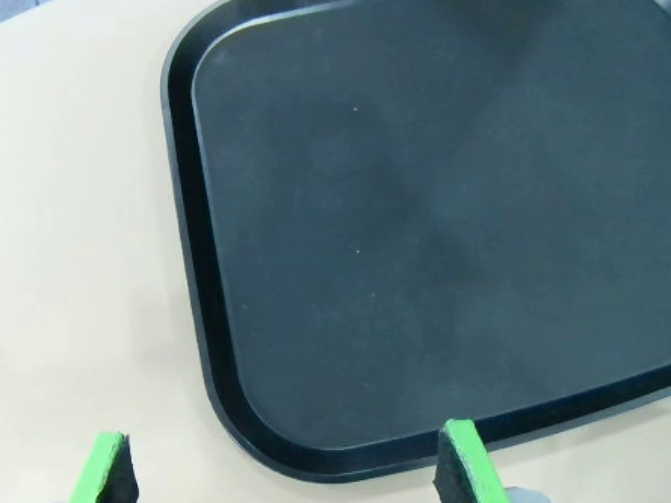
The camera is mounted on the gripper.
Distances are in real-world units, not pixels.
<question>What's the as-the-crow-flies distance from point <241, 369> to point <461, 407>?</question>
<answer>About 10.7 centimeters</answer>
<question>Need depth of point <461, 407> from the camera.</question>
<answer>About 24.7 centimeters</answer>
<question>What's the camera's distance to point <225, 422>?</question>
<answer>About 23.4 centimeters</answer>
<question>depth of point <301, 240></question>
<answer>About 26.7 centimeters</answer>
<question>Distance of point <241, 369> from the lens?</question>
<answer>About 25.3 centimeters</answer>
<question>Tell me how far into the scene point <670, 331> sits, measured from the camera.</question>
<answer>About 25.2 centimeters</answer>
